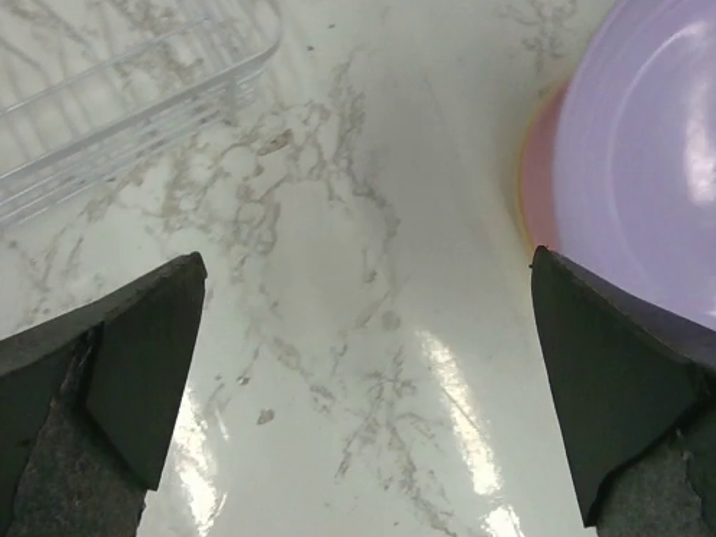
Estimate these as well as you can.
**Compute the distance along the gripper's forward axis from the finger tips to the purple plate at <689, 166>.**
7.1 cm in the pointing direction.

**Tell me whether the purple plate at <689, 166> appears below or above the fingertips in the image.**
In the image, the purple plate at <689, 166> is above the fingertips.

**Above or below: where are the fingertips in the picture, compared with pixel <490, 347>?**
The fingertips appear above pixel <490, 347> in the picture.

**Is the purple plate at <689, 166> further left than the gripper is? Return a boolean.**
False

